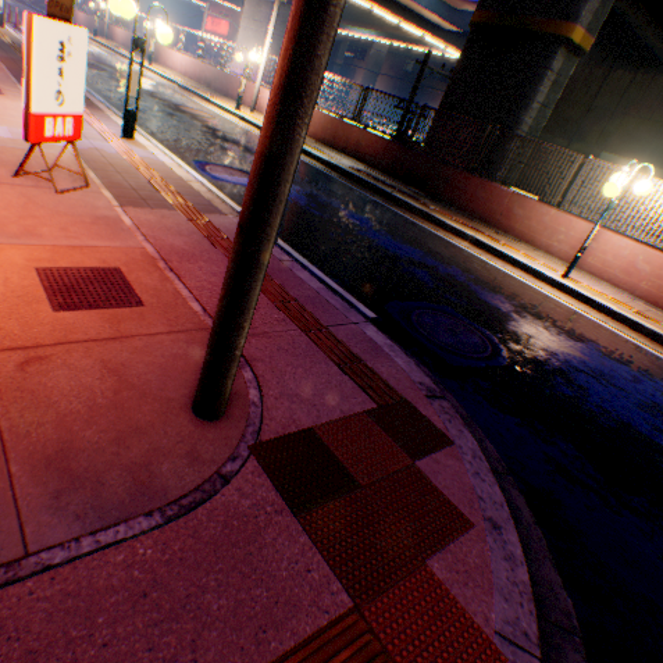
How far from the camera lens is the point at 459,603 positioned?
7.36 ft

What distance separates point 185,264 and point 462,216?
32.3 ft

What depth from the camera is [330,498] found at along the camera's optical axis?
2.49m

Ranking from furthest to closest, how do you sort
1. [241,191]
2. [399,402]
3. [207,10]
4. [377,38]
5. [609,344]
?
[377,38], [207,10], [241,191], [609,344], [399,402]

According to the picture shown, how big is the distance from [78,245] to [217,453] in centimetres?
268

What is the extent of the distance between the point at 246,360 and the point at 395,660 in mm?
2022

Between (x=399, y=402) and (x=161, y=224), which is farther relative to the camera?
(x=161, y=224)

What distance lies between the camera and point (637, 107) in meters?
19.0

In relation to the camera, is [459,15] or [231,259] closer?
[231,259]

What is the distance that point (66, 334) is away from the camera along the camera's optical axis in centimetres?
285

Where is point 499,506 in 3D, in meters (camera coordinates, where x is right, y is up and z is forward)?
(1.04, -1.10, 2.95)

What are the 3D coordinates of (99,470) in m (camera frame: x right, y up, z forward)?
(-1.15, -0.68, 2.12)

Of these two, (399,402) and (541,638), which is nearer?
(541,638)

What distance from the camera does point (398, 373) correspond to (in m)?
3.94

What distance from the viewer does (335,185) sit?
456 inches

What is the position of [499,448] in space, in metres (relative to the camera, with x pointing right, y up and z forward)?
(1.38, -0.97, 3.89)

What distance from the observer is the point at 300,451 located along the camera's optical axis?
8.91 ft

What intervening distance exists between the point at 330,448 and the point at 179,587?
4.00 feet

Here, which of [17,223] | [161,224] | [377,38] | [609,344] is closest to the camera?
[17,223]

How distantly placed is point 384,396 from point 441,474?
2.43ft

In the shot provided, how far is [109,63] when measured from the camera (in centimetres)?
2007

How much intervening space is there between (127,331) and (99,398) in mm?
733

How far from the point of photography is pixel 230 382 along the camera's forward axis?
2.58m
